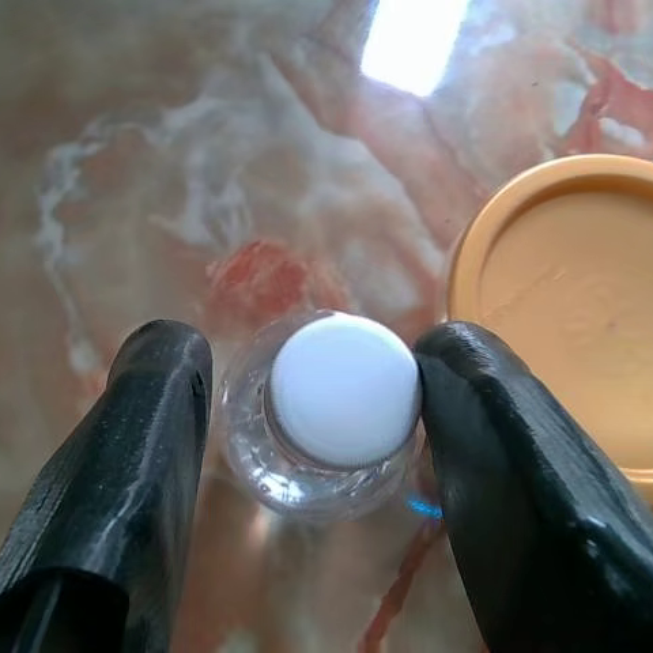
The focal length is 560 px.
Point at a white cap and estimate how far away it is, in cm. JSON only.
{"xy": [344, 374], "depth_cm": 9.6}
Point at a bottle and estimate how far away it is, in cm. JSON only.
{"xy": [320, 397], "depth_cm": 9.4}
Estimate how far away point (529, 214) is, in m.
0.190
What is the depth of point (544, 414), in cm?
6.8
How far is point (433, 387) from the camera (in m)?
0.096
